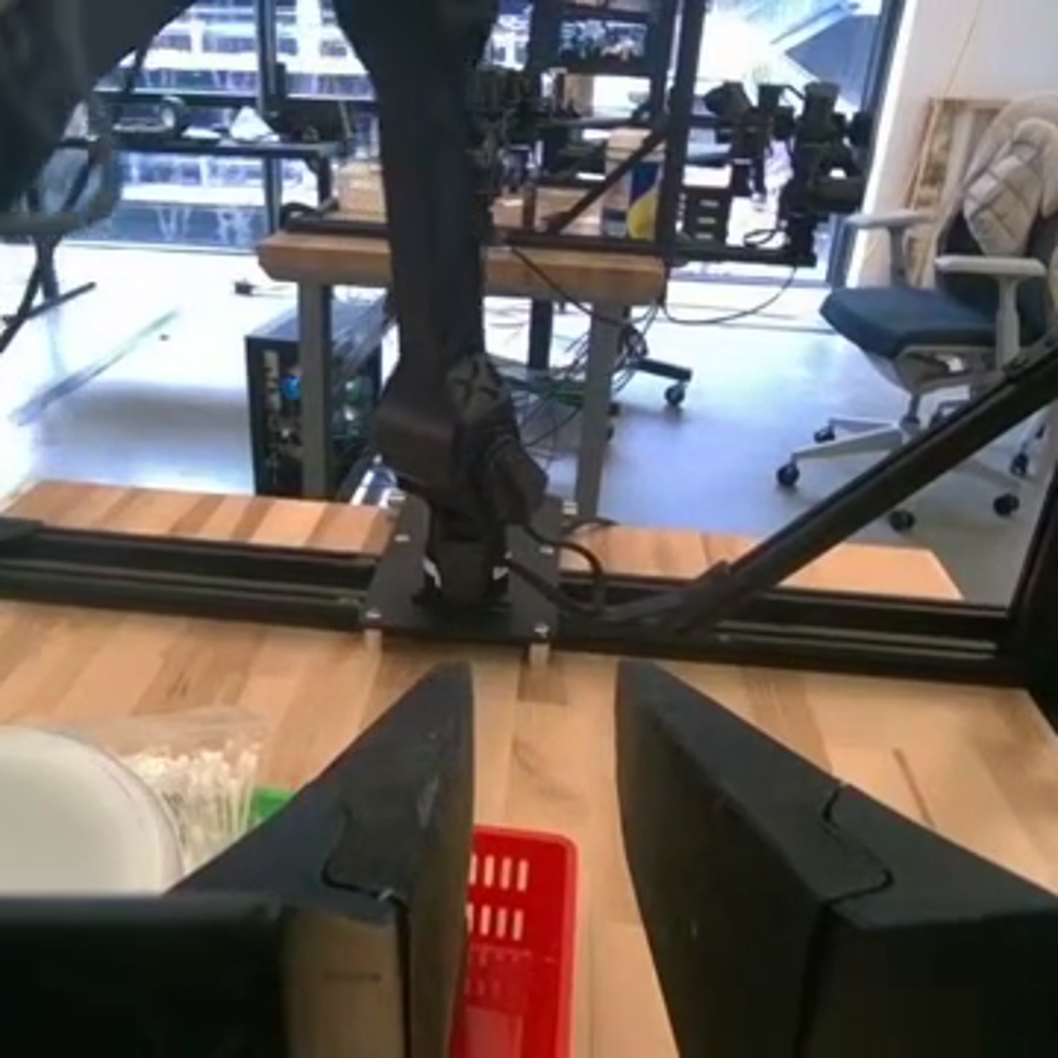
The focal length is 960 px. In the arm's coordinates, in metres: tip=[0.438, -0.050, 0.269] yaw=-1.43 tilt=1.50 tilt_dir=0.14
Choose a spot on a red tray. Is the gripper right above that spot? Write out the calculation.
Red tray: at (518, 909)
Spot straight below the gripper: below the image
Error right in the image ≈ 0.016 m
Error up in the image ≈ 0.211 m
Image right, in the arm's axes = (cos(yaw), sin(yaw)) = (cos(-1.43), sin(-1.43)) = (0.140, -0.990)
Image up, in the arm's axes = (-sin(yaw), cos(yaw)) = (0.990, 0.140)
Move = error right × image right + error up × image up = 0.016 × (0.140, -0.990) + 0.211 × (0.990, 0.140) = (0.211, 0.014) m
Goal = tip + move = (0.438, -0.050) + (0.211, 0.014) = (0.649, -0.036) m
Length of the move = √(0.211² + 0.014²) = 0.211 m
Lined up (within 0.02 m)? 0.211 ≥ 0.02, so no
